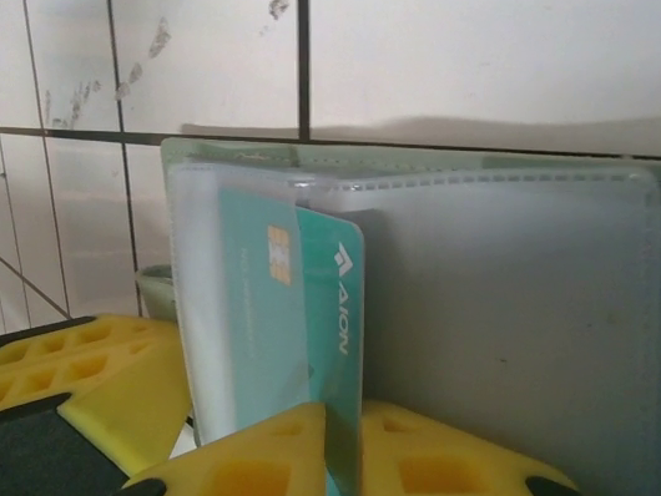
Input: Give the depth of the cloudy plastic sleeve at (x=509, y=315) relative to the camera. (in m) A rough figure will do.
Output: 0.08 meters
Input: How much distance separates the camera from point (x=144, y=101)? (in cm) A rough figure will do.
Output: 16 centimeters
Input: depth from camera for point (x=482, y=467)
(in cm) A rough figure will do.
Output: 7 centimeters
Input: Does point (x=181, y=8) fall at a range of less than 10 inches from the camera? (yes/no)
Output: yes
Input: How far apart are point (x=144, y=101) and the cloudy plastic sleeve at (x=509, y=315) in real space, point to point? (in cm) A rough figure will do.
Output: 14 centimeters
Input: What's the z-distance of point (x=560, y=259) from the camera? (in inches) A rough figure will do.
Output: 3 inches
